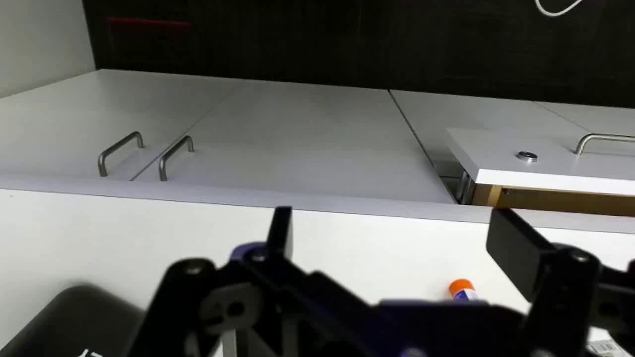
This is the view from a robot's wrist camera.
[request] Which is farther from the spot the photo was taken from, the surface at (511, 273) or the surface at (589, 80)?
[reply] The surface at (589, 80).
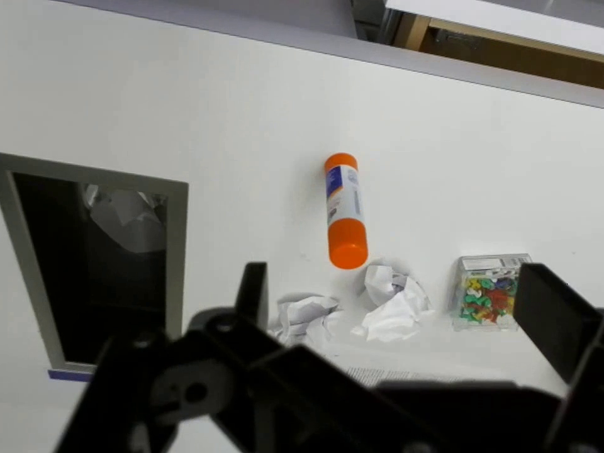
[request] Which is farther from the spot the photo was taken from, the surface at (46, 375) or the surface at (599, 285)?
[reply] The surface at (46, 375).
